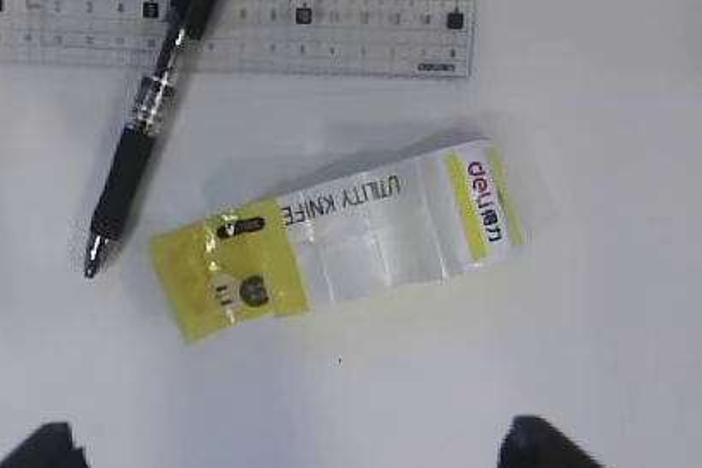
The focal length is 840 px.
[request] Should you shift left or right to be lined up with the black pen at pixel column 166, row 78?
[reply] left
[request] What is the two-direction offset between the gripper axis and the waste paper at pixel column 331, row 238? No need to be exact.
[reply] right 2cm, down 3cm
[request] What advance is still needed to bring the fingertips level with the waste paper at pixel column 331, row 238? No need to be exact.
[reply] 15cm
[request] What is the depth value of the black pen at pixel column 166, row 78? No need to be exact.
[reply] 28cm
